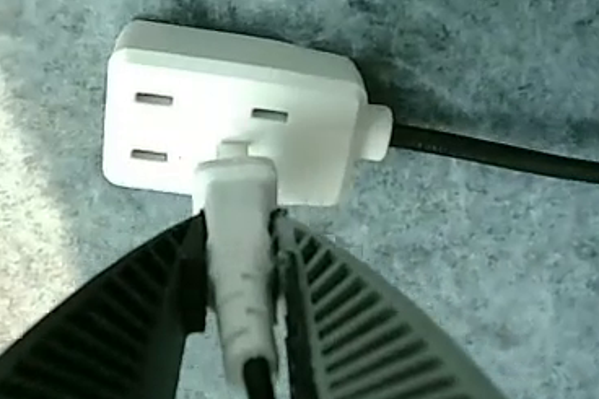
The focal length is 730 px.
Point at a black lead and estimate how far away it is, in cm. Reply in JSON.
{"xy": [550, 166], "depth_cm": 15.5}
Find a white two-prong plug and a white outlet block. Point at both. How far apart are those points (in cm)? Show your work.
White two-prong plug: pixel (236, 188), depth ≈ 13.0 cm
White outlet block: pixel (225, 108), depth ≈ 13.9 cm
Difference in the image plane ≈ 1.5 cm
Depth difference = 13.9 − 13.0 = 0.9 cm
Total distance = √(difference in the image plane² + depth difference²) = √(1.5² + 0.9²) = 1.7 cm
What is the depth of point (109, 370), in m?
0.092
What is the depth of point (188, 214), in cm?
16.9
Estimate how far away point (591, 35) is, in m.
0.149
